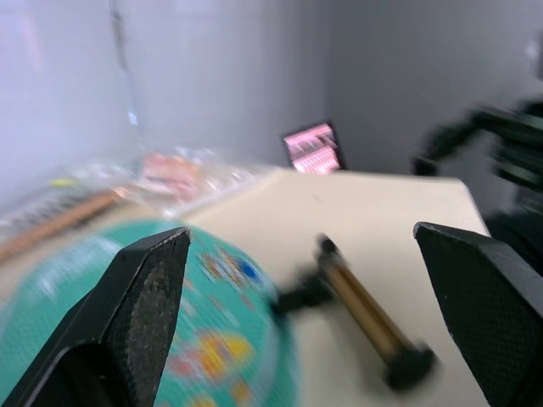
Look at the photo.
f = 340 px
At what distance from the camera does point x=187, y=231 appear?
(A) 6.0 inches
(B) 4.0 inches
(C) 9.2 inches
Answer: (B)
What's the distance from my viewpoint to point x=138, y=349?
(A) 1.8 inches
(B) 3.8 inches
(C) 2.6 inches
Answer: (C)
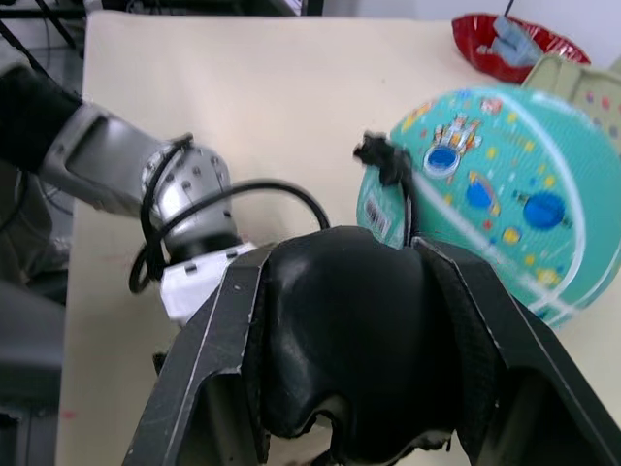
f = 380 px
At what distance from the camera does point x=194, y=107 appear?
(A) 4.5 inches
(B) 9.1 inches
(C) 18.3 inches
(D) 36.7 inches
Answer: (C)
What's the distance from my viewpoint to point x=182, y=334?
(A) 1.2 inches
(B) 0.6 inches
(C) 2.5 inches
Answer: (C)
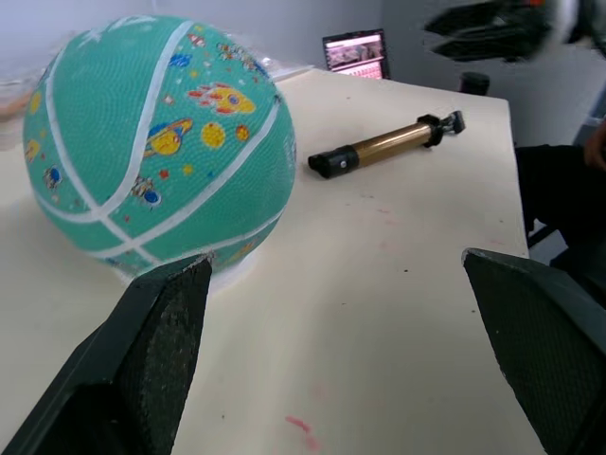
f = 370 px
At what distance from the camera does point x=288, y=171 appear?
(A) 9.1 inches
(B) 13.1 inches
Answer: (A)
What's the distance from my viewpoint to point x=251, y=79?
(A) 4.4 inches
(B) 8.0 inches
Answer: (B)
